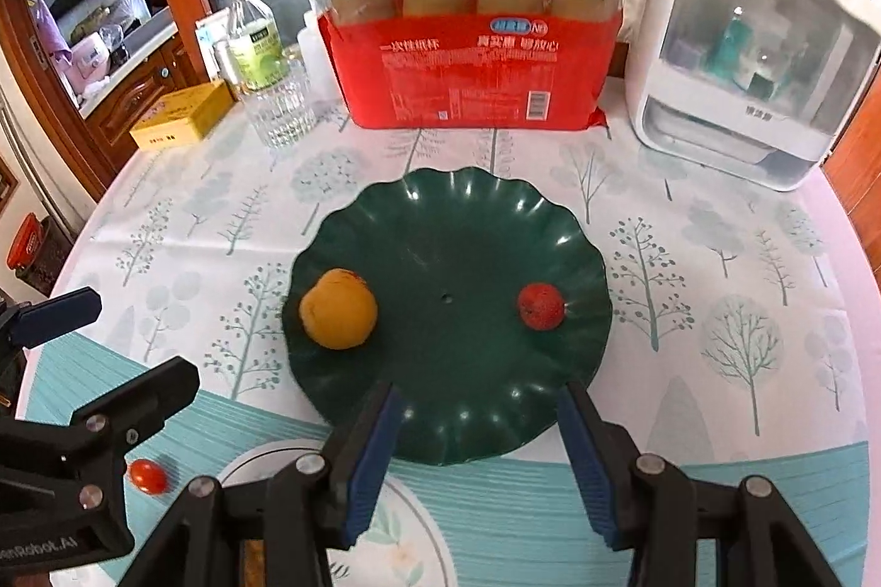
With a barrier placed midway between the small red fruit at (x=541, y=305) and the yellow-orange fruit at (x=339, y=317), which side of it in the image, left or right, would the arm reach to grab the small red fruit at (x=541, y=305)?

Right

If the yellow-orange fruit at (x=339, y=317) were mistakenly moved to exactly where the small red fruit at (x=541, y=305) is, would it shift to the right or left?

Right

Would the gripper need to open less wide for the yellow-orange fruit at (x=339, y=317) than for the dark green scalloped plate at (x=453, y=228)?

Yes

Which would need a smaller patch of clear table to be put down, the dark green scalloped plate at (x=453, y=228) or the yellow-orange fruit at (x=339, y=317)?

The yellow-orange fruit

